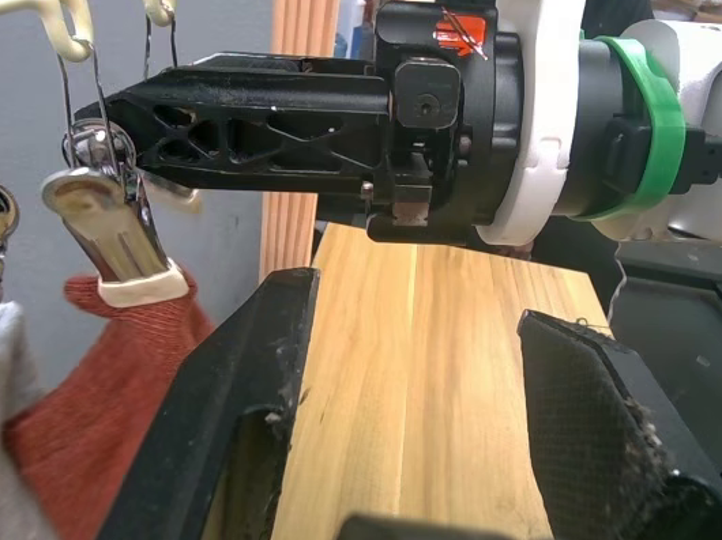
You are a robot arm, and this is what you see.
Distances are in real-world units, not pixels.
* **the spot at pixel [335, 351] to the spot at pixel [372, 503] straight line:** 0.150 m.
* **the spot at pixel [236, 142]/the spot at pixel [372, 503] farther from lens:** The spot at pixel [372, 503].
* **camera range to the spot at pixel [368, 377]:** 0.425 m.
